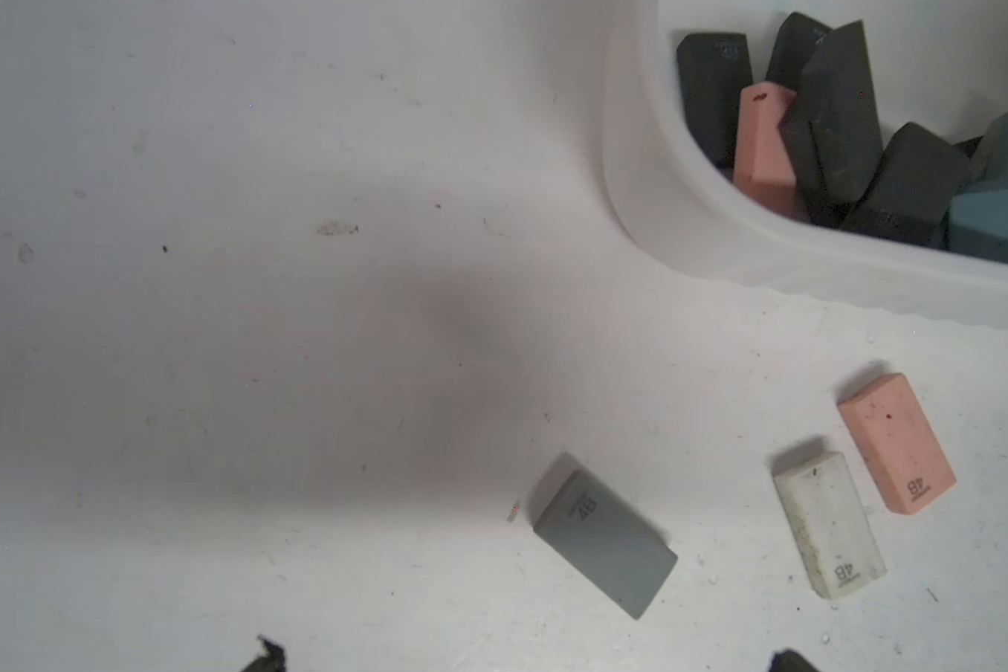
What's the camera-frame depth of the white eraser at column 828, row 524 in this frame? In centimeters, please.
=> ~17.8cm
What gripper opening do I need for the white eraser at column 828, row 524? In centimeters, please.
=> ~2.6cm
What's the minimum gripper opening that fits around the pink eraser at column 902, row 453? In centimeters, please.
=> ~2.7cm
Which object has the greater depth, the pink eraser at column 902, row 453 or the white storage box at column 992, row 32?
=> The white storage box
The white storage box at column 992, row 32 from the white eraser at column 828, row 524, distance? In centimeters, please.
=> ~21.2cm
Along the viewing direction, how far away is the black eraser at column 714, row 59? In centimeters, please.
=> ~18.1cm
